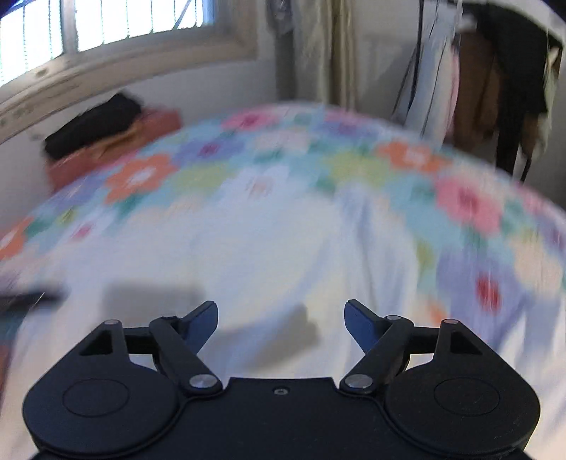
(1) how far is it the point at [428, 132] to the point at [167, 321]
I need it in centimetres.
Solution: 99.6
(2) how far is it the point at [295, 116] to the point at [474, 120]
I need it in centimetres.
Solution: 66.6
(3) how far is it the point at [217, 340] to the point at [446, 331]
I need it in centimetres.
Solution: 19.0
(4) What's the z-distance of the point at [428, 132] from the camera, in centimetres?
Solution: 78.0
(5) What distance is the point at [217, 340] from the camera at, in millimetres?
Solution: 215
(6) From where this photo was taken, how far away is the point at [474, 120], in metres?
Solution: 0.677
